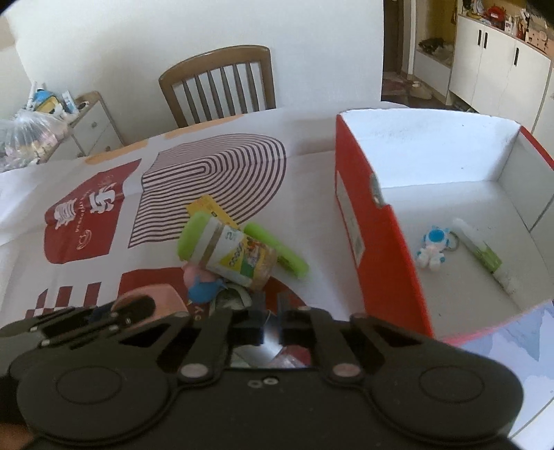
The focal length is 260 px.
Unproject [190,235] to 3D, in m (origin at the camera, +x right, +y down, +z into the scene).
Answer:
(-0.067, -0.001, 0.205)

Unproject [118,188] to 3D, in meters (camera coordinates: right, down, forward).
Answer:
(-0.244, -0.077, 0.352)

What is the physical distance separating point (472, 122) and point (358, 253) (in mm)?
217

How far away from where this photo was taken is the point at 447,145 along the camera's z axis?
9.41 inches

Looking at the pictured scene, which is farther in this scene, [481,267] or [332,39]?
[332,39]

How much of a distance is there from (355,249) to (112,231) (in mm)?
317

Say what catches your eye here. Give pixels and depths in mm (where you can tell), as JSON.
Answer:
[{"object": "white-green tube", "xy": [481, 256], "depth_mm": 205}, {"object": "green-lidded jar", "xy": [229, 249], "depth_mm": 207}, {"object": "green tube", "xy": [277, 249]}, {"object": "red box", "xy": [377, 249], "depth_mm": 169}]

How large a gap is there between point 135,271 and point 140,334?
227 millimetres

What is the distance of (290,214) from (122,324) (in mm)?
206

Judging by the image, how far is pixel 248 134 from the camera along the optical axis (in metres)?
0.403

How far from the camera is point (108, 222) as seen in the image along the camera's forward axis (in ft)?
1.080

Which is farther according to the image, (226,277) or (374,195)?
(226,277)

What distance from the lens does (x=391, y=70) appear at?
2229 mm

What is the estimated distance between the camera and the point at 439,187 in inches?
11.04

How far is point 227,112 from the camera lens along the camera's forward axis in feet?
3.401

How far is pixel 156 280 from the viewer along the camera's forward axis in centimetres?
25.6

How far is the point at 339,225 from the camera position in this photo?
0.896ft

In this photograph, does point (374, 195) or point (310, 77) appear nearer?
point (374, 195)
